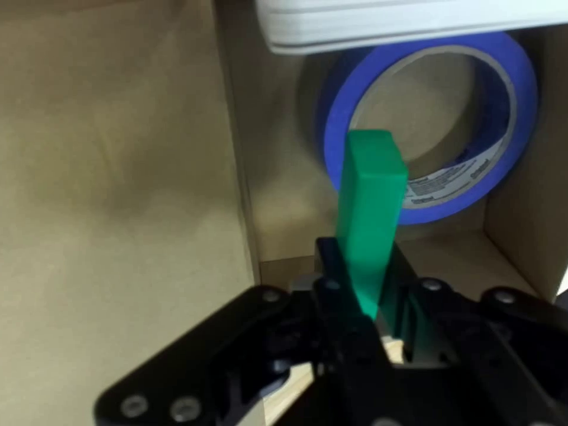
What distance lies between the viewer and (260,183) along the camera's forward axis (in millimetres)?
238

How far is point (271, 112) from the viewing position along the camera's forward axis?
21.6cm

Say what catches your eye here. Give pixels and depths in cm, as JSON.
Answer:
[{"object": "blue masking tape", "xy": [523, 100], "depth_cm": 20.0}, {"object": "green block", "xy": [372, 194], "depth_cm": 13.0}]

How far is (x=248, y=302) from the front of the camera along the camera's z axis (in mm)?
117

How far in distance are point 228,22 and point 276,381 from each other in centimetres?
15.0

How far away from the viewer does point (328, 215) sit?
25.6 cm

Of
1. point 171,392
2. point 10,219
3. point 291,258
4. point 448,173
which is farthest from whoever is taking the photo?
point 291,258

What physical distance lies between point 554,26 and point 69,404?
254 mm

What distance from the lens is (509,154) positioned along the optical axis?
0.22 metres

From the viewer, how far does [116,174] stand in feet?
0.44

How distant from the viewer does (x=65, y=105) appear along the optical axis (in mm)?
119

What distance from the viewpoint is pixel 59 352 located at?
15.6 centimetres

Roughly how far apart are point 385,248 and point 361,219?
0.049 ft

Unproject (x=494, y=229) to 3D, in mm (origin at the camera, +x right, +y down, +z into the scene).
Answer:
(126, 10, 261)

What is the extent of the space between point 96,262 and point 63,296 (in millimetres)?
16

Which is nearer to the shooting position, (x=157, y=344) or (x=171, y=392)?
(x=171, y=392)

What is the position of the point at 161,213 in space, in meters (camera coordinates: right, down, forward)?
(-0.042, 0.000, 0.149)
